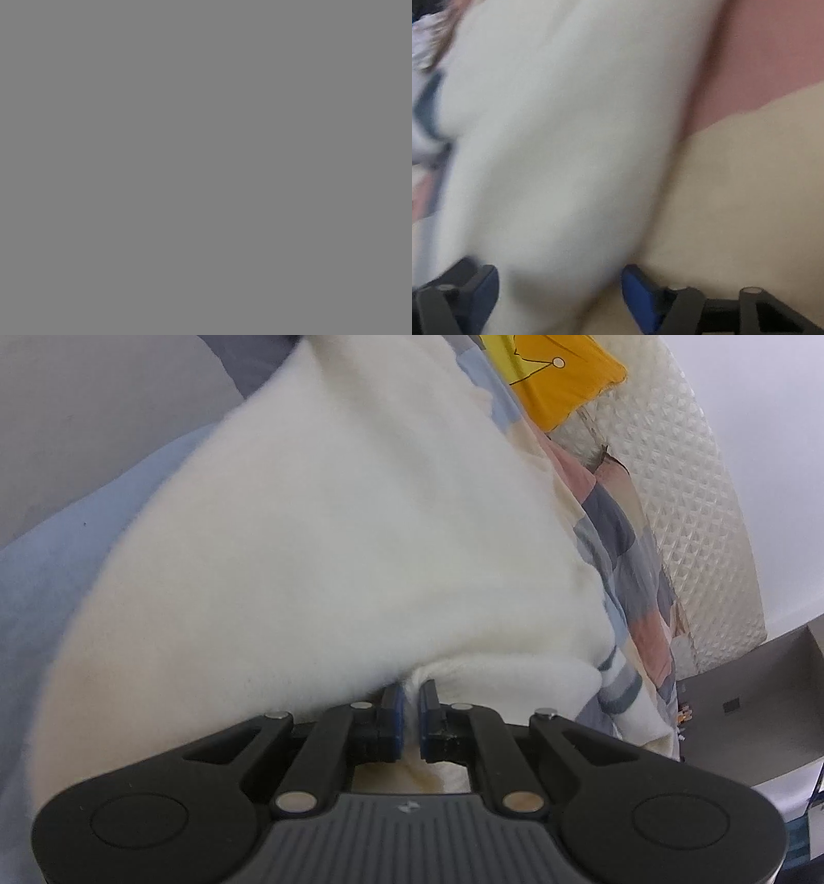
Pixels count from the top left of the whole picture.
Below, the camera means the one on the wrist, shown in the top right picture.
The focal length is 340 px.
[request] Work out whether the spot at pixel (615,289) or the spot at pixel (761,204) is the more distant one.
[reply] spot at pixel (615,289)
[request] Work out whether the spot at pixel (618,182) or the spot at pixel (804,239) is the more distant one.
[reply] spot at pixel (618,182)
[request] Work out whether the spot at pixel (712,323) or the spot at pixel (577,256) is the more distant one.
[reply] spot at pixel (577,256)
[request] Checking: how far is the spot at pixel (767,36) from my camera right now in inches?
[reply] 6.1
[request] How far is it from the spot at pixel (712,323) over to the spot at pixel (761,204) in inches?
[reply] 2.5
[request] Quick check: how far is the spot at pixel (767,36) from the spot at pixel (577,256) in inches?
[reply] 5.7
